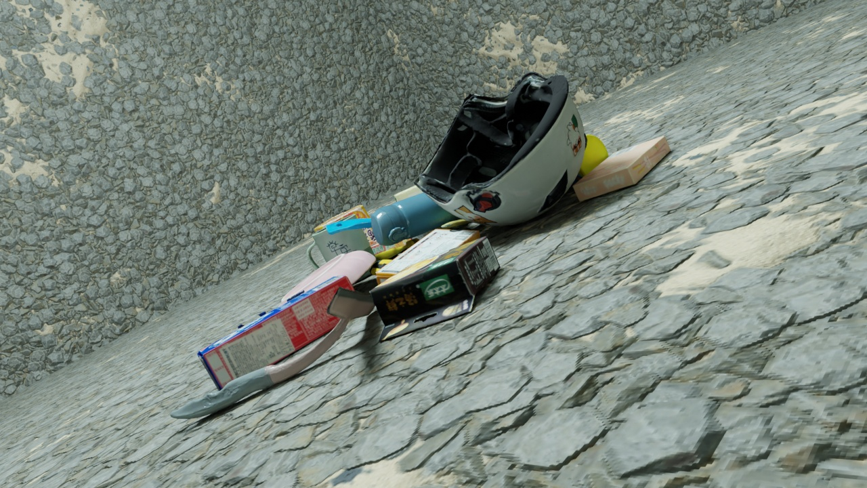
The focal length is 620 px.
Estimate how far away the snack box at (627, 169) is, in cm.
86.9
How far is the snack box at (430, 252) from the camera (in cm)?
83.7
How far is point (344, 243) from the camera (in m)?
1.06
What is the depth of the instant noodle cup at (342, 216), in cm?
125.3
